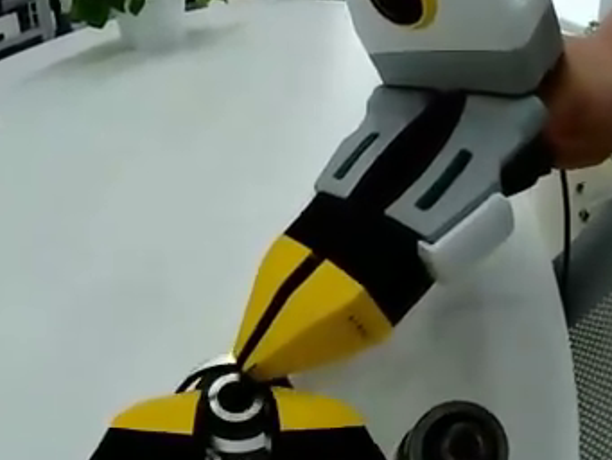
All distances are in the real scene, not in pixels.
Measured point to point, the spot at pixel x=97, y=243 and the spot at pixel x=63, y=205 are 5.9 cm apart.
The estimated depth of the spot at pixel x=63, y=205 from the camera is 23.0 cm.
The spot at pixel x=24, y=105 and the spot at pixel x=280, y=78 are 36.8 cm apart.
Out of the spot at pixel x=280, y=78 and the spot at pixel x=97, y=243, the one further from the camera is the spot at pixel x=280, y=78.
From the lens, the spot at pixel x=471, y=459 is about 10.7 cm away.
